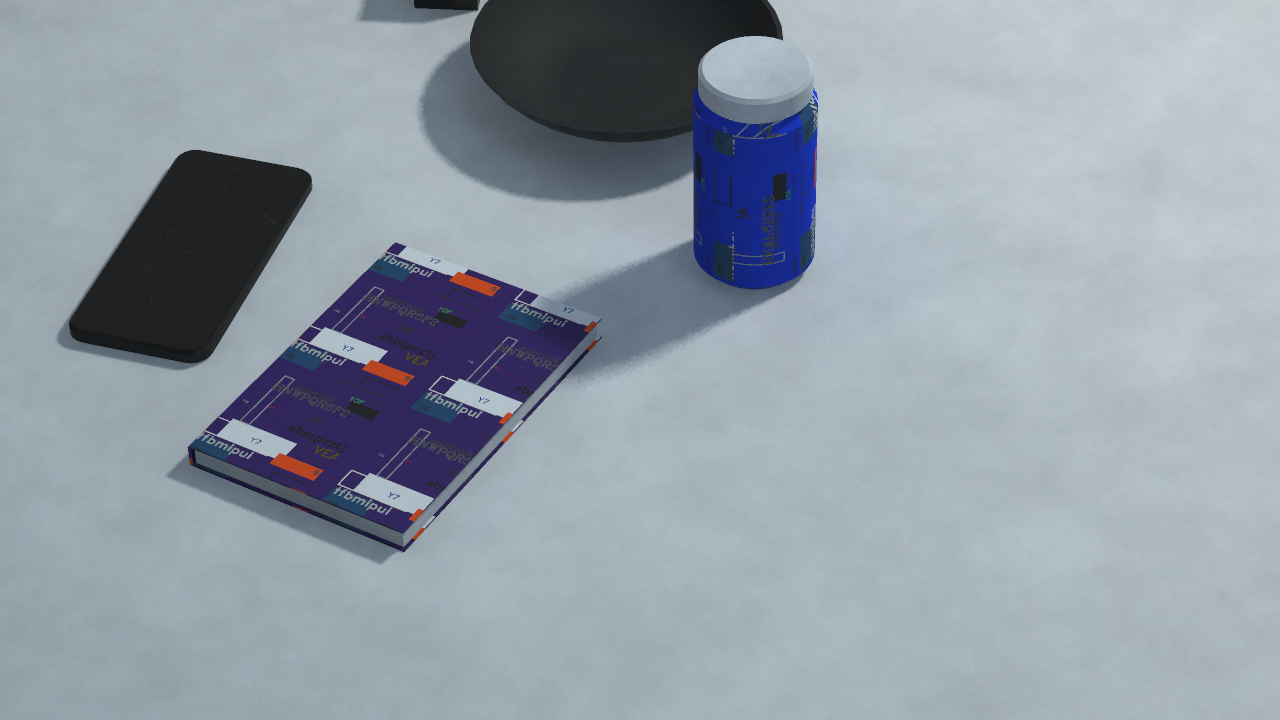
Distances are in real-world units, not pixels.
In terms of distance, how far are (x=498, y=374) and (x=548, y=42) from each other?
285mm

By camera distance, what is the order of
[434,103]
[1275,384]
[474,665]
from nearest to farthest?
[474,665]
[1275,384]
[434,103]

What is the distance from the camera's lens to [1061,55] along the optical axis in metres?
2.062

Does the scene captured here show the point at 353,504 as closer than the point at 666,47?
Yes

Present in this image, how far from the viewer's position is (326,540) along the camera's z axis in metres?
1.773

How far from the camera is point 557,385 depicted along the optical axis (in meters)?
1.856

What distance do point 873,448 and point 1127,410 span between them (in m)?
0.128

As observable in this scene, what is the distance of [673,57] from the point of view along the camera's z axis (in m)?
2.058

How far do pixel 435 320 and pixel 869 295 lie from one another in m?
0.221

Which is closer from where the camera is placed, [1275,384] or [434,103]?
[1275,384]

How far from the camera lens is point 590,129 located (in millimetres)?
1960

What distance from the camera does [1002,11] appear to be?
2.095 metres

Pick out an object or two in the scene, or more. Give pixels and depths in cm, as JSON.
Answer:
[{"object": "jar", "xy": [754, 162], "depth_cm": 185.1}, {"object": "book", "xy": [396, 395], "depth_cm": 183.3}]

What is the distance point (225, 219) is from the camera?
194.7cm

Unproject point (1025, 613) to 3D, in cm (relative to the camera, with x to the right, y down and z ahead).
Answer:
(17.7, 11.6, 173.0)

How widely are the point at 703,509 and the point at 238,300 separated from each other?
27.7cm

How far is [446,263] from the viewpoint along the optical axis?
1.910 m

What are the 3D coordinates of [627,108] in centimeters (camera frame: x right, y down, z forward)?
(-0.7, -13.5, 202.3)
